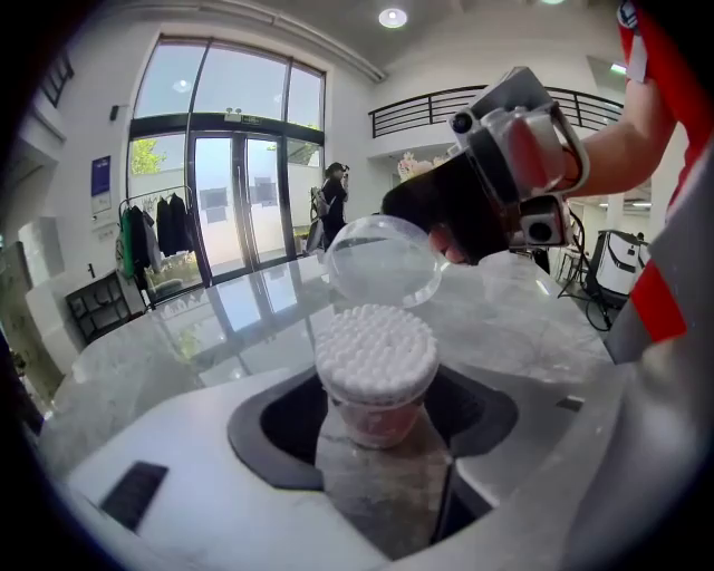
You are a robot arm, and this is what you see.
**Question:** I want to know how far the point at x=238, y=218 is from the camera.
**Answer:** 7.1 feet

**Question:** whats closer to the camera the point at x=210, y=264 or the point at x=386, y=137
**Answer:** the point at x=210, y=264

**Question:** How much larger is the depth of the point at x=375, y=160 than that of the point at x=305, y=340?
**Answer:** 11.3 feet

